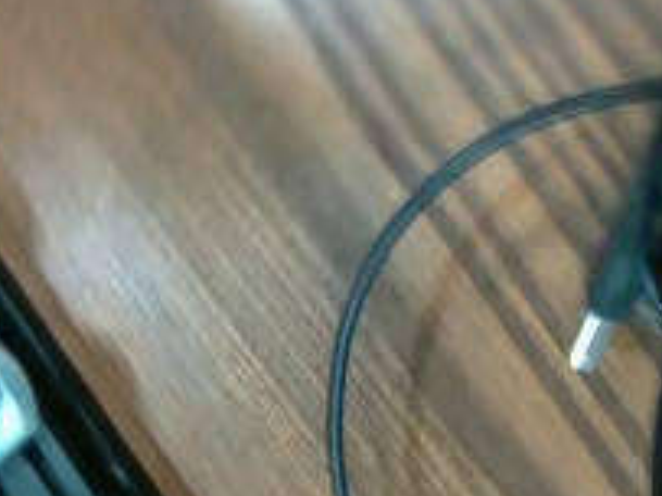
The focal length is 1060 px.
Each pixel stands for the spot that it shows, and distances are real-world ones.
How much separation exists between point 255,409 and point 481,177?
0.083 metres

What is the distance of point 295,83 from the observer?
0.771ft

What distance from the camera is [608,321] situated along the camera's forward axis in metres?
0.205

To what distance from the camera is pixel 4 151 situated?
287 mm

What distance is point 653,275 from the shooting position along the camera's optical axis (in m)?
0.198

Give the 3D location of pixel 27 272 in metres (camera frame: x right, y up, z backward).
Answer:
(-0.081, -0.007, -0.290)

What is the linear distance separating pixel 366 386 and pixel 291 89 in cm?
6.8

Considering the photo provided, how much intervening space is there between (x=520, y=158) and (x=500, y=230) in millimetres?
15

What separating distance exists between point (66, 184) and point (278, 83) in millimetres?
71

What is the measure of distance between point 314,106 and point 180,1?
4.2 cm

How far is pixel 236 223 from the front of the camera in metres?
0.250

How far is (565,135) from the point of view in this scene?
20.4 cm

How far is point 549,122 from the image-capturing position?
8.09 inches

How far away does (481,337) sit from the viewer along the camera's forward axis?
22.1 cm

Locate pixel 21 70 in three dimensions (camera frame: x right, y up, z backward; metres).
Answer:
(-0.078, 0.045, -0.278)

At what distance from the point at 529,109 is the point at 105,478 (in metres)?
0.148

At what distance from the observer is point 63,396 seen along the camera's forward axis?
0.922ft

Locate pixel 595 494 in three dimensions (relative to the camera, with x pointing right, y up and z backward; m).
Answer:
(0.055, -0.051, -0.213)
